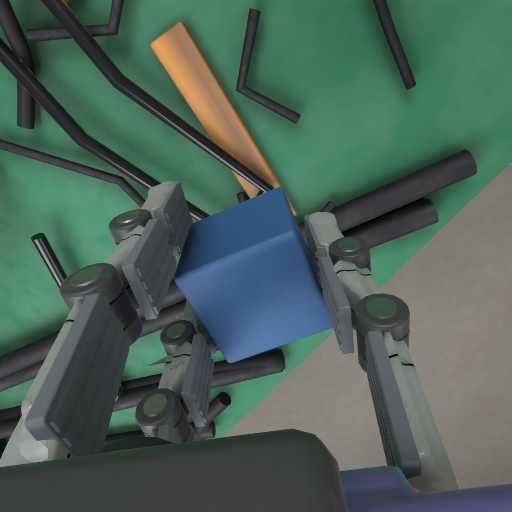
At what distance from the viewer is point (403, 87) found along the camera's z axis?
0.292 meters

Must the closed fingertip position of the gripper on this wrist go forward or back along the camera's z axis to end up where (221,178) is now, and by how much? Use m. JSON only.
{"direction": "forward", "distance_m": 0.177}

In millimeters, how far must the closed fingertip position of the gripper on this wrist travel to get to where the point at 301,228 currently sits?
189

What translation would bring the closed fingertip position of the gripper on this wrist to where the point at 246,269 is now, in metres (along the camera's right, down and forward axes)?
(-0.003, 0.000, -0.018)

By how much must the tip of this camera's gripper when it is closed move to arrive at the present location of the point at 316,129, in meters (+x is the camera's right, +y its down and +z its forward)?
(0.052, -0.112, 0.155)

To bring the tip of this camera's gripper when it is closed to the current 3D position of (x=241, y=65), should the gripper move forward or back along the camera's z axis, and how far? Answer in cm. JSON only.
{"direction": "forward", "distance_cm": 11.7}

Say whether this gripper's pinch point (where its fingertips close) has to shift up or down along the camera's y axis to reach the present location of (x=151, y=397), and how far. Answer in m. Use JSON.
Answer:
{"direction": "down", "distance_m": 0.044}

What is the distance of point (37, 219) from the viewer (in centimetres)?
35.2

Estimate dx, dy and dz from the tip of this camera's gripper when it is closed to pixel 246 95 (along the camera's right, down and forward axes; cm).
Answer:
(-0.7, -12.9, 12.7)

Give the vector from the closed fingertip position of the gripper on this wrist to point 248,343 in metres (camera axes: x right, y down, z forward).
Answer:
(-0.003, 0.032, 0.000)

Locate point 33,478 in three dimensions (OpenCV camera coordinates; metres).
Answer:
(-0.015, 0.015, 0.025)

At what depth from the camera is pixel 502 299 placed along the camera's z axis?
4.436 ft

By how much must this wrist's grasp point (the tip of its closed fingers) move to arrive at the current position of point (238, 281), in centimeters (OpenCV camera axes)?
(-0.6, 0.5, -1.6)

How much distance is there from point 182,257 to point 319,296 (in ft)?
0.188

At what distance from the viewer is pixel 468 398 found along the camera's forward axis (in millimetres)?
1646

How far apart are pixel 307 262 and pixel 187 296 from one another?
4.8cm

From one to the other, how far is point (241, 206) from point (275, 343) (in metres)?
0.064

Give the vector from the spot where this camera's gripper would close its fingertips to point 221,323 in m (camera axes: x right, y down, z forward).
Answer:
(-0.013, 0.022, -0.006)

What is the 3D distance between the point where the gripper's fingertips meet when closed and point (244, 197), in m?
0.182

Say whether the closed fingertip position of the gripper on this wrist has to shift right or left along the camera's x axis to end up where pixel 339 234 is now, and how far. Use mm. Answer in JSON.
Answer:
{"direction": "right", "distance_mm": 34}
